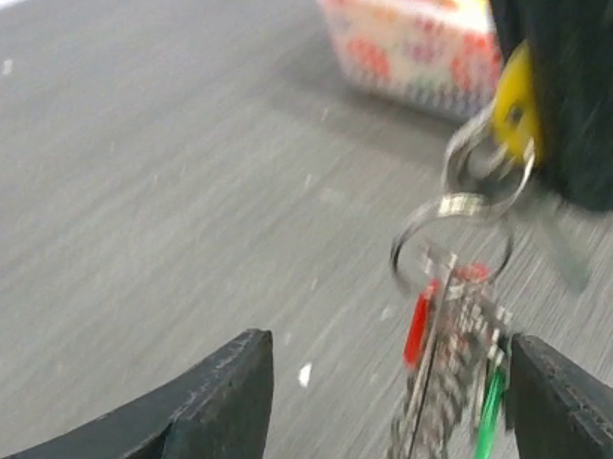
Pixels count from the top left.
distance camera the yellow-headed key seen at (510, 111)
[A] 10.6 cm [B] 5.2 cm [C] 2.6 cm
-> A
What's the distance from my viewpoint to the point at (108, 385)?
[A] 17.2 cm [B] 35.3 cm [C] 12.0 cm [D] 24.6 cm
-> B
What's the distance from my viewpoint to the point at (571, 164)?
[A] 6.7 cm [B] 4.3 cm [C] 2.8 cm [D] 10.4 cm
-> D
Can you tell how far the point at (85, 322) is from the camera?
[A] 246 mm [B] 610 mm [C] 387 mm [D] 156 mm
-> C
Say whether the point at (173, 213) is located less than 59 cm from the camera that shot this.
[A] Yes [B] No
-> A
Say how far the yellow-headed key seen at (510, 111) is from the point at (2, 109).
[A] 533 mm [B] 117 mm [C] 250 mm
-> A
